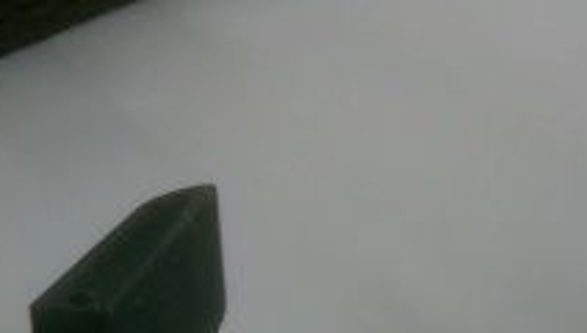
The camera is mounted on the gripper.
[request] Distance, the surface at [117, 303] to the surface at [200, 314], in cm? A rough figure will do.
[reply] ~2cm.
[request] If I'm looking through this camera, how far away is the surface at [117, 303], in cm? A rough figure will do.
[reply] ~7cm.
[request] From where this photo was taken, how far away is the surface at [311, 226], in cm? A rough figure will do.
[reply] ~26cm.
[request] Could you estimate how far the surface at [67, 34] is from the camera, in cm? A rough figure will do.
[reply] ~41cm.
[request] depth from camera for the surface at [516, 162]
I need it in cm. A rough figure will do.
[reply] ~26cm.
